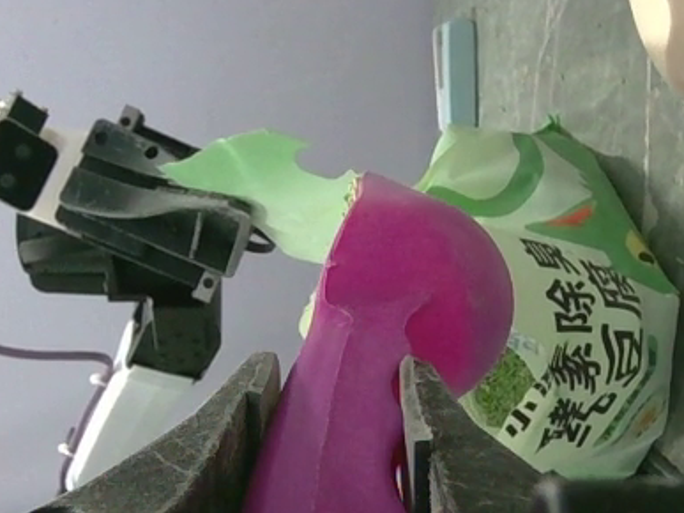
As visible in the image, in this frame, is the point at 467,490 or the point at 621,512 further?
the point at 467,490

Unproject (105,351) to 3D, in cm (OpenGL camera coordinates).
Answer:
(-27.9, -11.2, -91.6)

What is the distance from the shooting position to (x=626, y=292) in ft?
1.117

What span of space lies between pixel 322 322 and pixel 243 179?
20.4cm

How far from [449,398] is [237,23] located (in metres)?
0.816

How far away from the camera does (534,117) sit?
0.571 m

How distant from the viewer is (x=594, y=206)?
0.378 m

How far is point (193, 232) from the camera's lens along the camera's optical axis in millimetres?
414

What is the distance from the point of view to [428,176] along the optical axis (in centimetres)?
40.7

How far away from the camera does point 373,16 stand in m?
0.879

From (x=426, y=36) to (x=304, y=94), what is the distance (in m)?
0.156

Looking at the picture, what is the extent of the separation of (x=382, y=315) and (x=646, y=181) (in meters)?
0.293

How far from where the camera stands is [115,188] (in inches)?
16.23

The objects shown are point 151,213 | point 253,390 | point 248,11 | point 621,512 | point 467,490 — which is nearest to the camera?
point 621,512

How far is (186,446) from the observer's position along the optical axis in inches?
3.79

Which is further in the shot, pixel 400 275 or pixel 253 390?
pixel 400 275

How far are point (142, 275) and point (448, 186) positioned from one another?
23.0cm

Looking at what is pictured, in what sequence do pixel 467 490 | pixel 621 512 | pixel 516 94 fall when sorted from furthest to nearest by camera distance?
pixel 516 94
pixel 467 490
pixel 621 512

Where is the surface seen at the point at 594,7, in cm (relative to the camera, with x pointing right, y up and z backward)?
(15.1, 14.8, -45.3)

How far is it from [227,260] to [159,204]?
48 mm

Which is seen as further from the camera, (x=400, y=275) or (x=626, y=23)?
(x=626, y=23)

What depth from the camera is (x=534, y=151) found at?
0.403 meters

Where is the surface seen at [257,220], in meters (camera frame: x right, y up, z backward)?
(-0.041, 0.017, -0.374)
